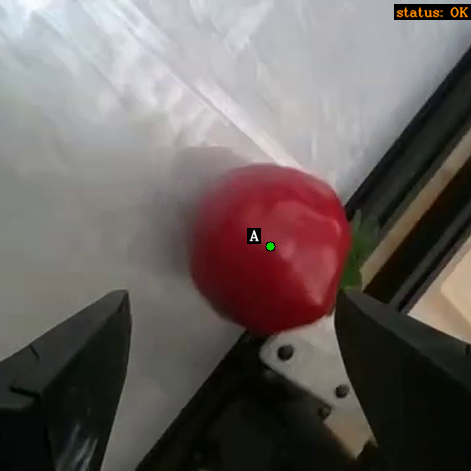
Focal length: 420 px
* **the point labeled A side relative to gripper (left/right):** right
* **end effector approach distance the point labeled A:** 1.8 inches
